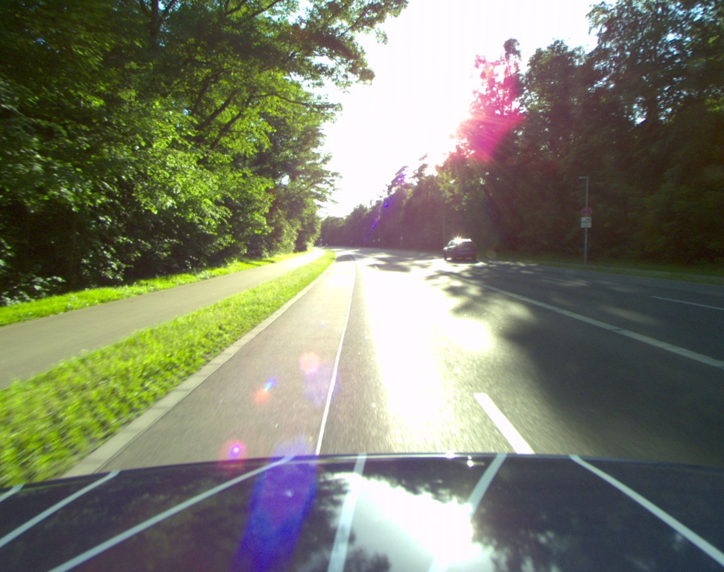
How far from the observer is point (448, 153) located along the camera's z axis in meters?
52.1

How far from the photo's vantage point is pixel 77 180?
9167 millimetres

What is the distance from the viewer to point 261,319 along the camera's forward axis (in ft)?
31.1

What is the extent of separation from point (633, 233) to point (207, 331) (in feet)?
82.0

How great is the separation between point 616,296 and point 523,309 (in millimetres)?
3340

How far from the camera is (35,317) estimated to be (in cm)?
922

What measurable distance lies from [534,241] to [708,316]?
3203cm

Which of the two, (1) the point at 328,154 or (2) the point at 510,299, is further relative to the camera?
(1) the point at 328,154

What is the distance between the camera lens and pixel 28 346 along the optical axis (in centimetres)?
720

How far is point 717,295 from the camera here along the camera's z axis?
34.6 feet

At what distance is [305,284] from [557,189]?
27001 mm

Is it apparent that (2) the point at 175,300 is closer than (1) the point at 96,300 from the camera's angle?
No

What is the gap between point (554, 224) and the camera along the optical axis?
3203 cm

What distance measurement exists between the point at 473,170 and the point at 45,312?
138 ft

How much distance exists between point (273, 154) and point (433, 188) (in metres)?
38.3

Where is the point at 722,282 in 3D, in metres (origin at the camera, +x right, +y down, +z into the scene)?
(11.58, -0.14, 13.24)

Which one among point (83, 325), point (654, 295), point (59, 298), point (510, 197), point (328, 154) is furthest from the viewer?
point (328, 154)

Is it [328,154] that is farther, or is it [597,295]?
[328,154]

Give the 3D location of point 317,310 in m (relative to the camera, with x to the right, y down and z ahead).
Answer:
(-1.15, 0.60, 10.62)

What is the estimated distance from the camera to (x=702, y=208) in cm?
1821

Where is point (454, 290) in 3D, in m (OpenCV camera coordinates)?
(3.06, 0.13, 13.65)

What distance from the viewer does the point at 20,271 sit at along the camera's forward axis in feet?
35.9

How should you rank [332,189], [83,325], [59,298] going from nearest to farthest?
[83,325] < [59,298] < [332,189]
